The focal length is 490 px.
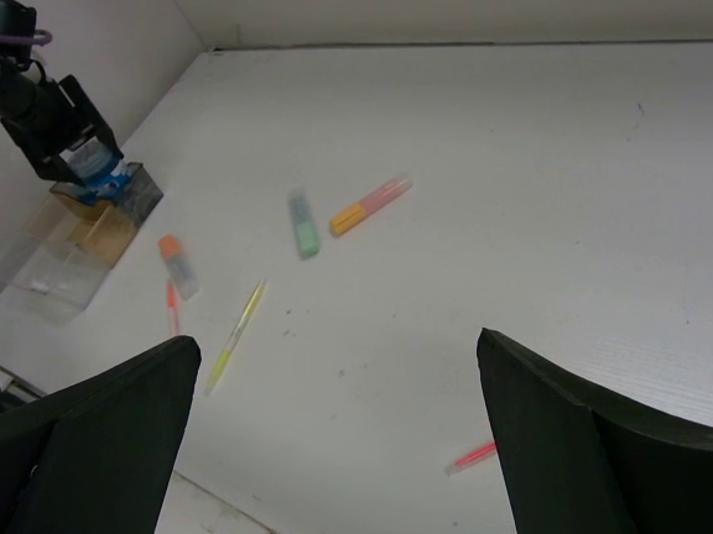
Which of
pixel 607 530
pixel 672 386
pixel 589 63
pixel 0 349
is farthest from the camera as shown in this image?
pixel 0 349

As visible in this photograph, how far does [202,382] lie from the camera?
0.553 meters

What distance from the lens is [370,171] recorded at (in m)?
0.658

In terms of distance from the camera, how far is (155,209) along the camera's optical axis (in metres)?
0.767

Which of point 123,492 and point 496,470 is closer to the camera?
point 123,492

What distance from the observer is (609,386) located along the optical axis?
41.6 cm

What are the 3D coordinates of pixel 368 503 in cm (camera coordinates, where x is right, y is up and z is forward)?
(1.0, -20.9, 42.4)

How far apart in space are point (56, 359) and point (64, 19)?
0.580m

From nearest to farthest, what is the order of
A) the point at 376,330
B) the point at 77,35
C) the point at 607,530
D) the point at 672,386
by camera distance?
the point at 607,530 < the point at 672,386 < the point at 376,330 < the point at 77,35

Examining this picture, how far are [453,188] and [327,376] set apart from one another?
10.68 inches

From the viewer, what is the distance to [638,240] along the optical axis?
0.483 m

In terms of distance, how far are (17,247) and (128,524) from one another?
0.879 m

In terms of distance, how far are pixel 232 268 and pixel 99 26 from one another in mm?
580

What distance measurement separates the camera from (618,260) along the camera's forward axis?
0.479 metres

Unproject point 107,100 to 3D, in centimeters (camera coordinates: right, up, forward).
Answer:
(-46.5, 31.0, 91.0)

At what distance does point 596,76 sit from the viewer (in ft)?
2.056

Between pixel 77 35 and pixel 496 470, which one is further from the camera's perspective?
pixel 77 35

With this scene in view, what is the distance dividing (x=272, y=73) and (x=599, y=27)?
1.725ft

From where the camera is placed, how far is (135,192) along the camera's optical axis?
0.736 m

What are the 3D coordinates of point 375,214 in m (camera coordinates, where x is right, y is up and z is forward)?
(0.024, 0.065, 0.612)

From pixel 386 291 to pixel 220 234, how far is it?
27.4 cm

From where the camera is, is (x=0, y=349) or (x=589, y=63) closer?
(x=589, y=63)

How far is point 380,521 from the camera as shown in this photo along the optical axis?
413 mm
